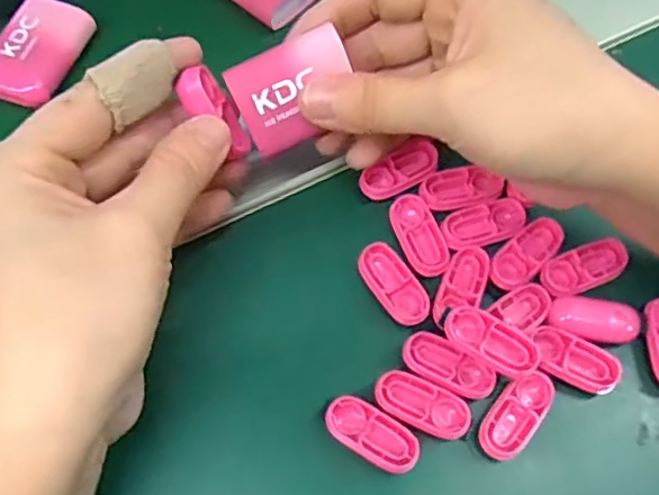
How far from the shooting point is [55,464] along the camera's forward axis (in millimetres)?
163

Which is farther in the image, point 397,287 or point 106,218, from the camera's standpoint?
point 397,287

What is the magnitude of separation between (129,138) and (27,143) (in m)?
0.036

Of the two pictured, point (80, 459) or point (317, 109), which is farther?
point (317, 109)

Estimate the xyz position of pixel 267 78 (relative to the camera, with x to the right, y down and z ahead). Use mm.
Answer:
(-21, -57, 227)

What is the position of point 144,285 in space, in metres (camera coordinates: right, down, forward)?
(-0.051, 0.010, 0.184)

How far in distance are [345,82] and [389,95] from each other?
0.057 ft

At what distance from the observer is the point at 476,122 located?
20.2 cm

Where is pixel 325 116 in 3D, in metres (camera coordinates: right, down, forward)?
(-0.001, -0.044, 0.224)

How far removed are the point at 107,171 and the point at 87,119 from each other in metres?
0.021

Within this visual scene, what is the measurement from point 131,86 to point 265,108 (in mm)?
45

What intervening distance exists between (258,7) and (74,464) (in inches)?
8.72

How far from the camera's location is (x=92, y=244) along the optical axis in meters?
0.178

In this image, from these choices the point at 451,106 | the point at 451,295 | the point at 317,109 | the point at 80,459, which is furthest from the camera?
the point at 451,295

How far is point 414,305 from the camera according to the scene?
0.250m

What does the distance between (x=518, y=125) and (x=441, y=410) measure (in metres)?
0.101

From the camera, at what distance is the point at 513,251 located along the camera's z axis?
0.258 meters

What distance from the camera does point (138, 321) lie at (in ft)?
0.599

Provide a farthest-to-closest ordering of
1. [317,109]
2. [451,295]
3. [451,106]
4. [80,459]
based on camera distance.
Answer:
1. [451,295]
2. [317,109]
3. [451,106]
4. [80,459]

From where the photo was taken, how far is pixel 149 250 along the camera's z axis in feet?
0.611

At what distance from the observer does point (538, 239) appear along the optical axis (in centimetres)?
26.2

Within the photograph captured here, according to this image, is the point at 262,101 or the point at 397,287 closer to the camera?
the point at 262,101

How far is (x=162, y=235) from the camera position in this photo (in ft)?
0.628
